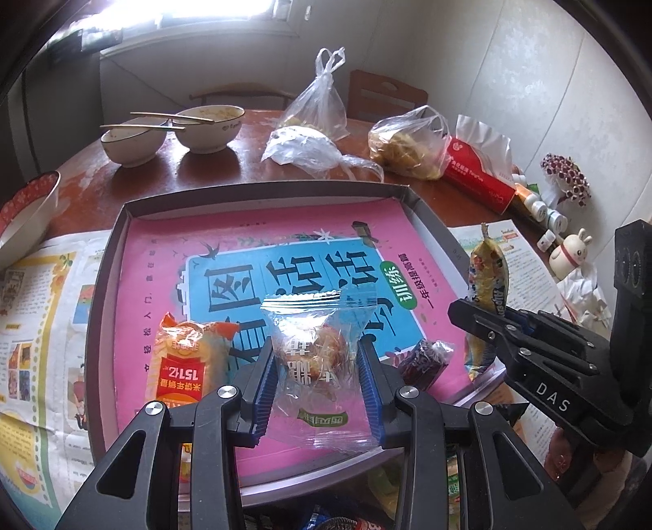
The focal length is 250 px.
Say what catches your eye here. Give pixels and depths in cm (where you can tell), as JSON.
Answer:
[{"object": "shallow grey tray", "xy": [106, 261], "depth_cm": 13.3}, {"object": "round pastry", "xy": [316, 350], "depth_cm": 9.6}, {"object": "orange snack packet", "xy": [183, 362], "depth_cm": 11.3}, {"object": "red-rimmed bowl", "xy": [24, 208]}, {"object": "small dark candy", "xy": [424, 359], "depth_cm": 13.6}]

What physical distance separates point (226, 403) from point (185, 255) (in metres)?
0.148

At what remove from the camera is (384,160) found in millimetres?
367

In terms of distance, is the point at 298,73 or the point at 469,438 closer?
the point at 469,438

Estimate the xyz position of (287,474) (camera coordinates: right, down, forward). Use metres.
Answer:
(-0.019, 0.109, 0.108)

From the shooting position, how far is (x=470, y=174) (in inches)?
15.13

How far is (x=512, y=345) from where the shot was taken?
0.105 m

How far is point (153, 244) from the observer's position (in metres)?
0.177

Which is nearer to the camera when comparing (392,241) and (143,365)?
(143,365)

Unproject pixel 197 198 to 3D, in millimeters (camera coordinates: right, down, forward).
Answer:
(-110, -72, 198)

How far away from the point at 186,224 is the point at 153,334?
0.104 metres

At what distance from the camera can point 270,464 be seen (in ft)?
0.360

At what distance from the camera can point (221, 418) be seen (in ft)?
0.209

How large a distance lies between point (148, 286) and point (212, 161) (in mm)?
233

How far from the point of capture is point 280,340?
0.336 feet

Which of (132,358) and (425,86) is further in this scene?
(425,86)

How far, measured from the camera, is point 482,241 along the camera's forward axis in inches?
5.02

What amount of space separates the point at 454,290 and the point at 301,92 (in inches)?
46.75
